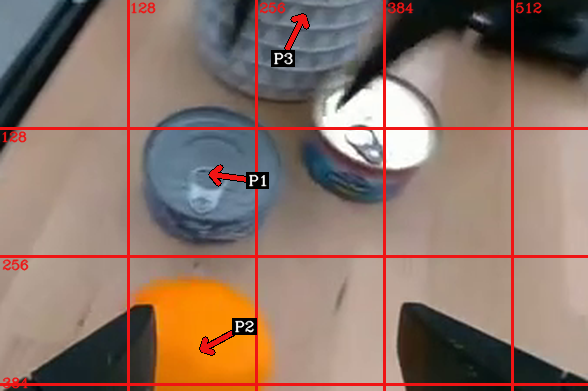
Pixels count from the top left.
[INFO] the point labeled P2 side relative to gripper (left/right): left
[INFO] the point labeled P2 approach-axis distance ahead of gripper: 0.124m
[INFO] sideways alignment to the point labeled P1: left 0.023m
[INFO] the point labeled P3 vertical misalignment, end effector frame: up 0.057m
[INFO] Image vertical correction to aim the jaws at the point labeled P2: down
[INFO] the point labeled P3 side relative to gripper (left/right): right
